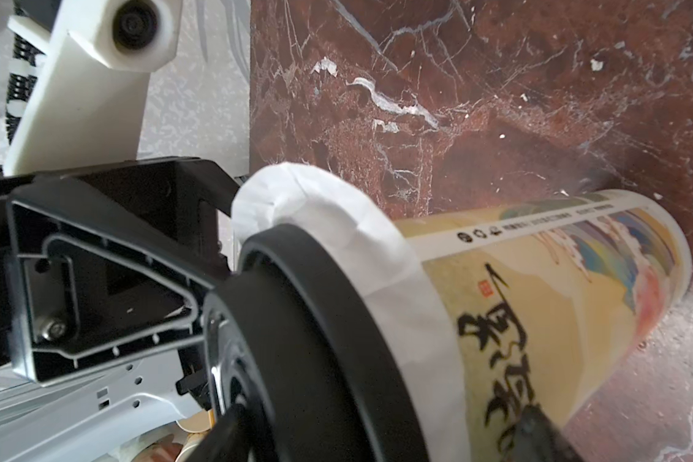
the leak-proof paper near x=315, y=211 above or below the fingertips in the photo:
above
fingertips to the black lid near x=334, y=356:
3 cm
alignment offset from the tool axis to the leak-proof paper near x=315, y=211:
2 cm left, then 4 cm up
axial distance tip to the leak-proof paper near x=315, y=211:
2 cm
